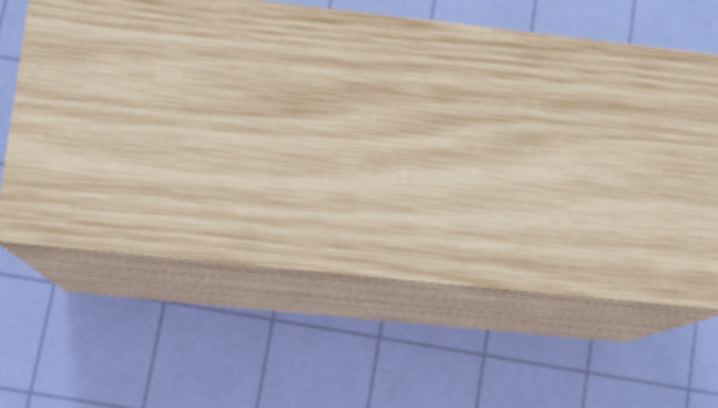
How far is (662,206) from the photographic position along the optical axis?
0.248m

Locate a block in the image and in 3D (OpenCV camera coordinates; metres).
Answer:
(369, 165), at (0.002, -0.008, 0.245)

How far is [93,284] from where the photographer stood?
0.972 ft

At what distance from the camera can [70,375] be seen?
1.030ft

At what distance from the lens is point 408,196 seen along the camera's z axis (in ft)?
0.802

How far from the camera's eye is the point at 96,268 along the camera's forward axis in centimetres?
26.6

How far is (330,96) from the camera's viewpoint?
0.812 feet

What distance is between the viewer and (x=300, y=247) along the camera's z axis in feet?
0.791
